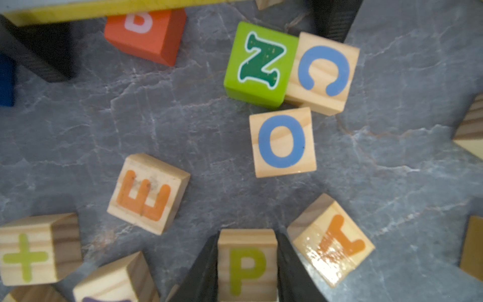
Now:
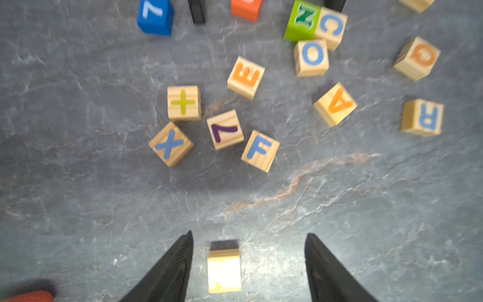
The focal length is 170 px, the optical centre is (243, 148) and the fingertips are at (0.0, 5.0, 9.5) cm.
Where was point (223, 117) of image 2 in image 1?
[103, 285]
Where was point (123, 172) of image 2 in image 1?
out of view
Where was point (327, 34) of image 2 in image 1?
[313, 94]
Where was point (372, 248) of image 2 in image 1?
out of view
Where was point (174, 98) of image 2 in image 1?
[9, 250]
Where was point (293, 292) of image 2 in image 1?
out of view
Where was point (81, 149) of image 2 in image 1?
out of view
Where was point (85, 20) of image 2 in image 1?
out of view
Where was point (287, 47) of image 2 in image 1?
[236, 115]
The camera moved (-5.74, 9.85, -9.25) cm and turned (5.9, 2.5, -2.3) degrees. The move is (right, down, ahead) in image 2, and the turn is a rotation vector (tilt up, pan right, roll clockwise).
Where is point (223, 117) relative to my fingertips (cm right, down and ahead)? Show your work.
Match in image 1: (103, 285)
Lens distortion: small
Corrected for the turn = (103, 285) rotated by (-5.9, -2.5, 2.3) degrees = (69, 316)
Shift in y = 316 − 117 = 199 px
Pixels from centre = 316 − 148 = 168 px
Depth = (focal length × move down − pixels from centre × move ahead) ÷ shift = (170 × 9.85 − 168 × (-9.25)) ÷ 199 = (1674.5 − (-1554)) ÷ 199 = 3228.5 ÷ 199 = 16.2 cm
Right of the camera ≈ -1.9 cm
Down from the camera ≈ -2.8 cm
Offset = (right, down, depth) − fingertips = (-1.9, -2.8, 16.2) − (0.0, 5.0, 9.5) = (-1.9, -7.8, 6.7) cm
Would the fingertips close on that exact spot? no
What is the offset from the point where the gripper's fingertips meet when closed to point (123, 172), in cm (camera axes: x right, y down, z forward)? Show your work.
Match in image 1: out of view, so can't triangulate
Depth by eye ≈ 17.5 cm
Right of the camera ≈ -12.4 cm
Down from the camera ≈ 2.3 cm
Offset = (right, down, depth) − fingertips = (-12.4, 2.3, 17.5) − (0.0, 5.0, 9.5) = (-12.4, -2.7, 8.0) cm
Would the fingertips close on that exact spot? no
